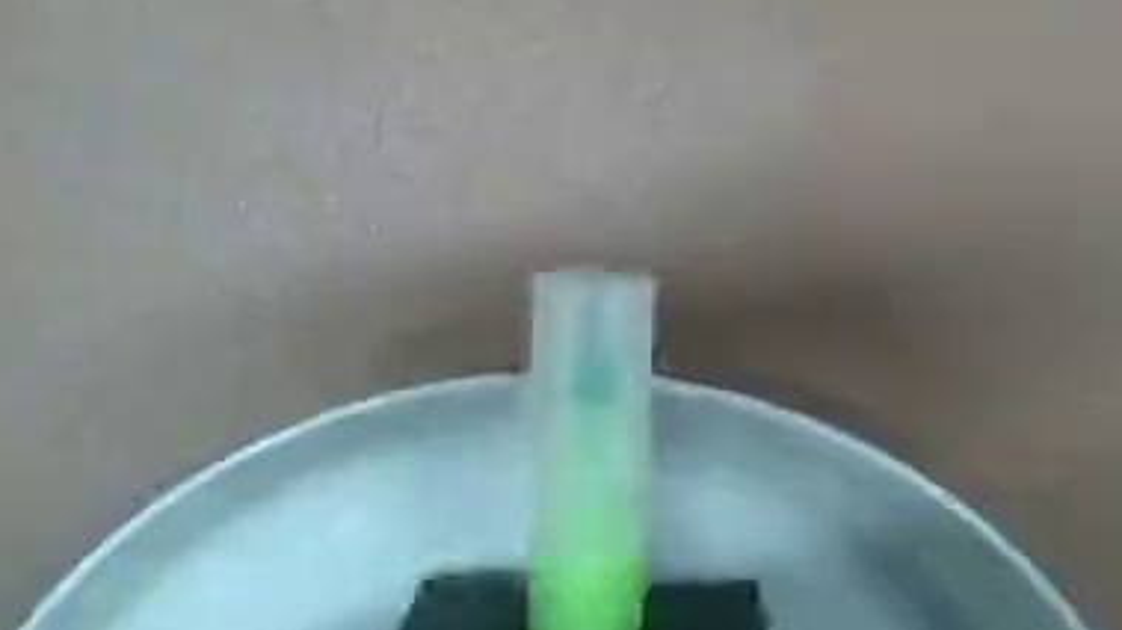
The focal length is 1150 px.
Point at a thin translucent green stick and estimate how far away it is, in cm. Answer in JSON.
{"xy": [587, 480], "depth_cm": 13.6}
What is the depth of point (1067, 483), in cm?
18.2
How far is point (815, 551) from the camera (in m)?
0.172
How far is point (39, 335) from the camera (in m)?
0.171
